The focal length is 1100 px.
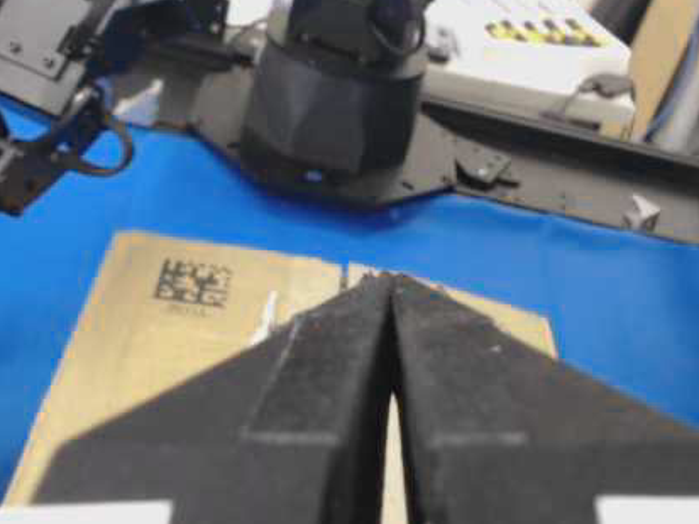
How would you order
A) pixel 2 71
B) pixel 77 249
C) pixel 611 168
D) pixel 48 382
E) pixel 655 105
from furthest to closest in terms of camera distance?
1. pixel 655 105
2. pixel 611 168
3. pixel 77 249
4. pixel 48 382
5. pixel 2 71

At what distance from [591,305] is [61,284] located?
1.159ft

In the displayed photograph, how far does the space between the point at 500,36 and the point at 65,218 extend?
2.365 ft

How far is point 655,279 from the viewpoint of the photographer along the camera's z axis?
2.653 ft

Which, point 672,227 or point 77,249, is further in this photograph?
point 672,227

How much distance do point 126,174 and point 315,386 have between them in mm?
677

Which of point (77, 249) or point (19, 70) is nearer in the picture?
point (19, 70)

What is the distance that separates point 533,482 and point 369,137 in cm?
72.5

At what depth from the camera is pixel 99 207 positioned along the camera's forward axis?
0.711m

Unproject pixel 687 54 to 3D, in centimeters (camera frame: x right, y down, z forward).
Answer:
(92.1, -56.5, 295.8)

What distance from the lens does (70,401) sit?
0.402 metres

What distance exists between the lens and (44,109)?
44.9 centimetres

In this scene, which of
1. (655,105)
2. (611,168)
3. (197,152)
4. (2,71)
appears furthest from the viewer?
(655,105)

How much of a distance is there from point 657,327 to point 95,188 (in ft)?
1.283

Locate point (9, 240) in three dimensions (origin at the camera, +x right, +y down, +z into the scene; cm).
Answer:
(-20.0, -1.2, 65.6)

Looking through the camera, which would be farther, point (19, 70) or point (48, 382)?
point (48, 382)

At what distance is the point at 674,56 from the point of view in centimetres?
292.4

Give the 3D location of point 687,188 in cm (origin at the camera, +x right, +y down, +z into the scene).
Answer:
(30.3, -6.6, 97.3)

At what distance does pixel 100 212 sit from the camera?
706 mm

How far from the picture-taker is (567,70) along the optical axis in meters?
1.275

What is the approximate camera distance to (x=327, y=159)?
2.593 feet

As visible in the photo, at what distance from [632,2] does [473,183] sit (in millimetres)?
2247

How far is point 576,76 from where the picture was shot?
4.207 ft
